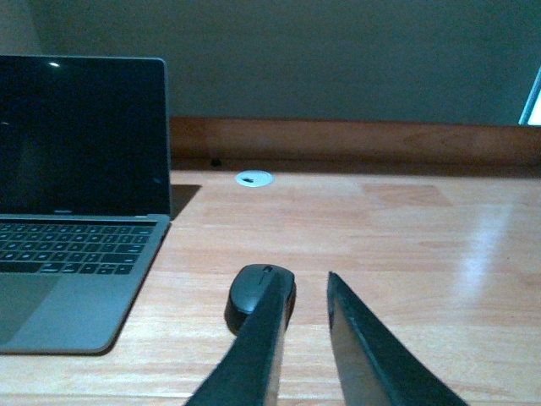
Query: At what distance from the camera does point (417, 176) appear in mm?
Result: ~583 mm
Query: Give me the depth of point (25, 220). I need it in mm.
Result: ~439 mm
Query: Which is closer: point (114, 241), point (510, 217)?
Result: point (114, 241)
